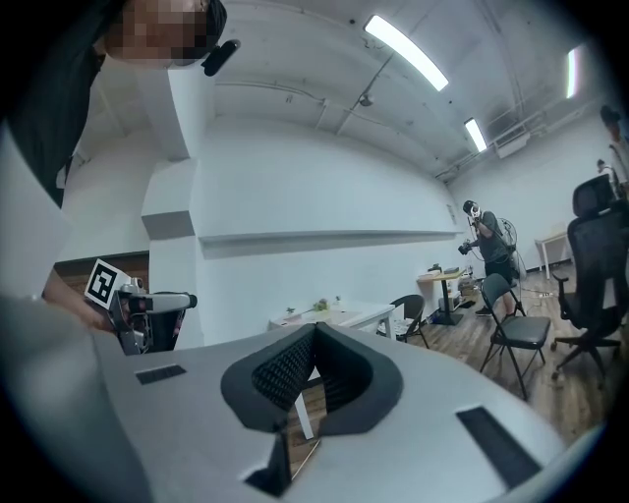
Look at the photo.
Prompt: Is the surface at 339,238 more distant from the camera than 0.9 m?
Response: Yes

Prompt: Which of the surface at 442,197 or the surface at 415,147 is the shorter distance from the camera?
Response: The surface at 415,147

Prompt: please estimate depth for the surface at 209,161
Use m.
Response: 1.14 m

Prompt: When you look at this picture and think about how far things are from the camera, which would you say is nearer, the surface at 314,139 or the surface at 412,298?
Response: The surface at 412,298

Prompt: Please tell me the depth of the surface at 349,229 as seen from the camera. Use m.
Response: 1.53 m

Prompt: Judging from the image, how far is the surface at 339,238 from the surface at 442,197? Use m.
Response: 3.41 m

